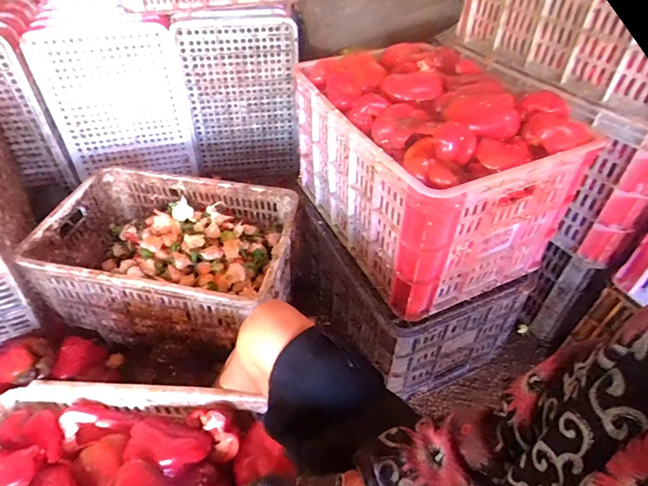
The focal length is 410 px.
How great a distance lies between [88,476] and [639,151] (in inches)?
36.26

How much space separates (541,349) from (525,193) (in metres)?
0.567

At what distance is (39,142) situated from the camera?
119.0cm

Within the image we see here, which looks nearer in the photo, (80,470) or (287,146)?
(80,470)

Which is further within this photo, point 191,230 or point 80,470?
point 191,230

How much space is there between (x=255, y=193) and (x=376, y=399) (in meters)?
0.662

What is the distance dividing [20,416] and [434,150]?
0.747 meters

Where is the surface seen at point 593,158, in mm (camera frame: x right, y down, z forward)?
(407, -128, 626)

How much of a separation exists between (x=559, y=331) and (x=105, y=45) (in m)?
1.344

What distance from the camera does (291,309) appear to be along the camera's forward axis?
557 mm

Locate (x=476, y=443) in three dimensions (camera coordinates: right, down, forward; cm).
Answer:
(14.4, 18.9, 39.0)

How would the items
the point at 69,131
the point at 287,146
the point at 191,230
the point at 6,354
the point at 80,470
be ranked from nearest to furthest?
the point at 80,470
the point at 6,354
the point at 191,230
the point at 69,131
the point at 287,146

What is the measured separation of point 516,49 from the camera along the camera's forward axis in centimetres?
71.6

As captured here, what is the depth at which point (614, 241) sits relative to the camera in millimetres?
779

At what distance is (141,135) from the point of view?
1260 millimetres

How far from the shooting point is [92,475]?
593 mm

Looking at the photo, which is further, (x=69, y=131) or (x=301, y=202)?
(x=69, y=131)

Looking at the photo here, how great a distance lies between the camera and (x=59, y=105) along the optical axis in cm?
113.3

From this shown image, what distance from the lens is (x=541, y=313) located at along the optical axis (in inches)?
39.35

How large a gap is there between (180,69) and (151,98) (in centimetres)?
12.3

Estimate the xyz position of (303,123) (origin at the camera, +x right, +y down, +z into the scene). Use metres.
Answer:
(-0.044, -0.257, 0.891)

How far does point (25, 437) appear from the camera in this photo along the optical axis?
625mm

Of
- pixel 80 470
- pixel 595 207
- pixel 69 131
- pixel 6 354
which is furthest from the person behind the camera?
pixel 69 131
